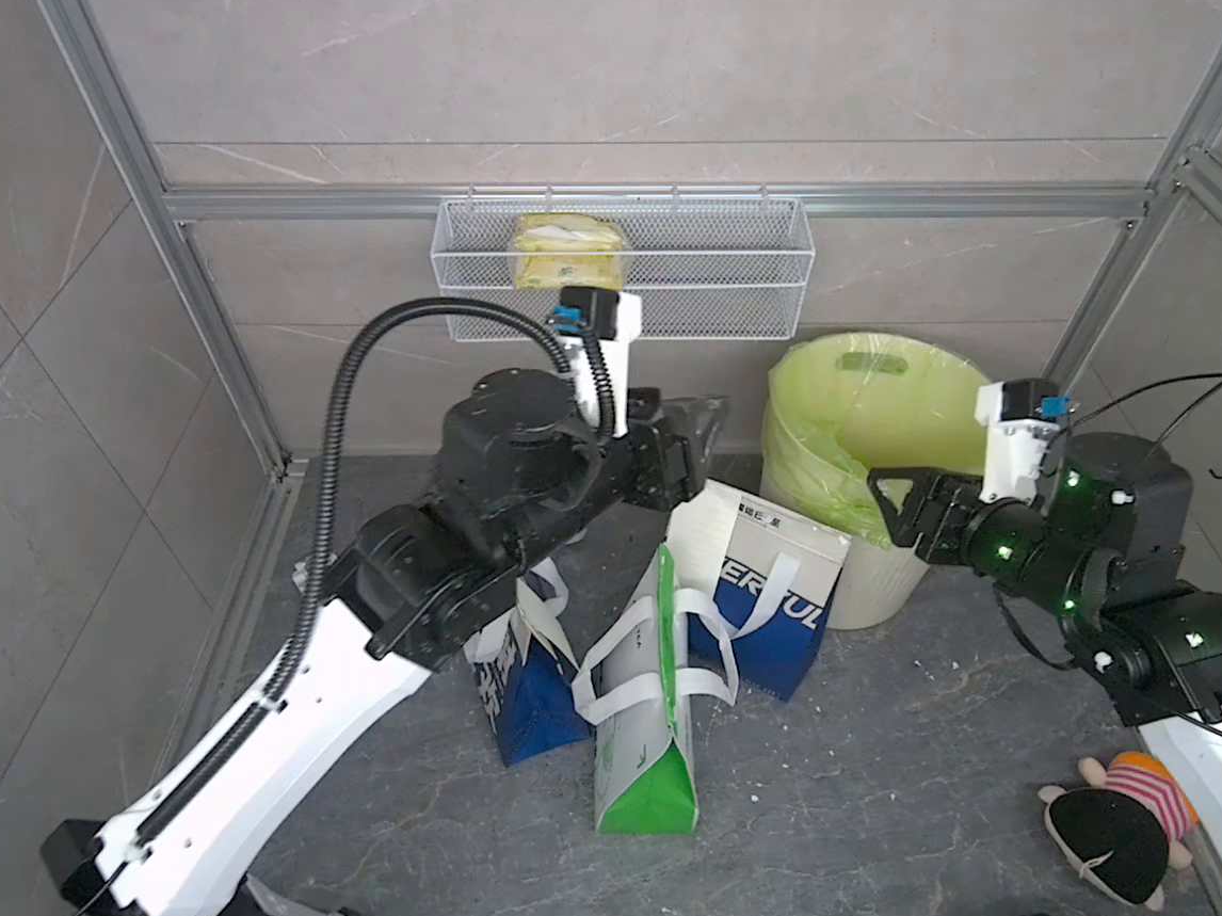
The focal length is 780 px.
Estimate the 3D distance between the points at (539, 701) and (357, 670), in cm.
49.0
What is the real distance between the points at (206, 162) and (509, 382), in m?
0.730
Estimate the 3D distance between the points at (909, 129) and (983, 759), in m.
0.737
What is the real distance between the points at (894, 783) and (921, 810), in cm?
4.0
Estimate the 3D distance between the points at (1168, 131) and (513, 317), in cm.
88.4
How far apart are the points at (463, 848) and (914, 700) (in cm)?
56.9
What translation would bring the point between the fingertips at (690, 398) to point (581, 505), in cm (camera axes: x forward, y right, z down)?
-10.5, -7.8, 8.3
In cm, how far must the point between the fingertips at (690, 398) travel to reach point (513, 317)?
17.5
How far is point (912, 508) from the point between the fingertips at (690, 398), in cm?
18.7
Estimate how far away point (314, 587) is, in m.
0.412
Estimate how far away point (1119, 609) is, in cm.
48.4
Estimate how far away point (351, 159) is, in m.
0.910
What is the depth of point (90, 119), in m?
0.842
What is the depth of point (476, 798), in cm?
89.1
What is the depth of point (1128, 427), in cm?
103.0
